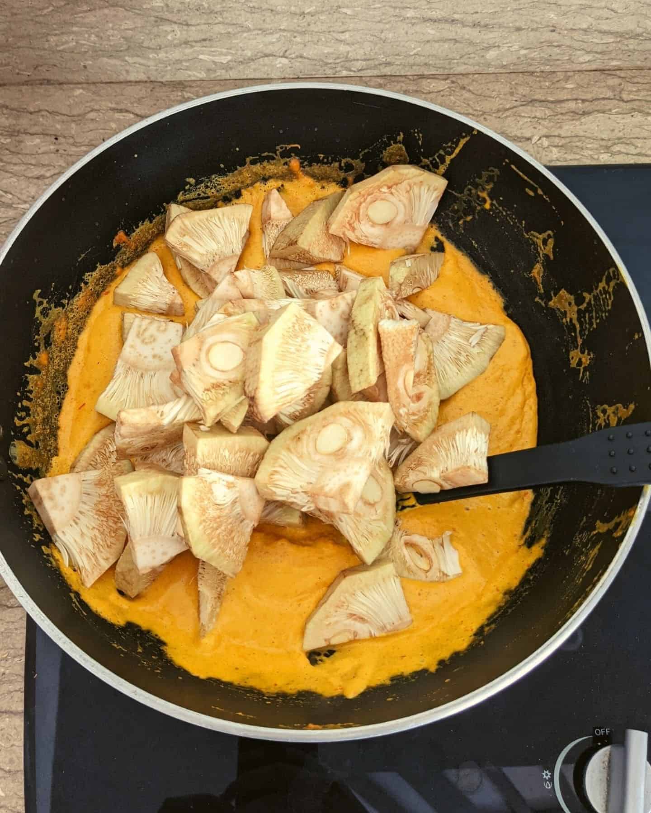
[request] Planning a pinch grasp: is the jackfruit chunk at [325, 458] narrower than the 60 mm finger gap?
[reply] Yes
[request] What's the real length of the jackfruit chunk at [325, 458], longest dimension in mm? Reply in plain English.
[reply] I'd say 65 mm.
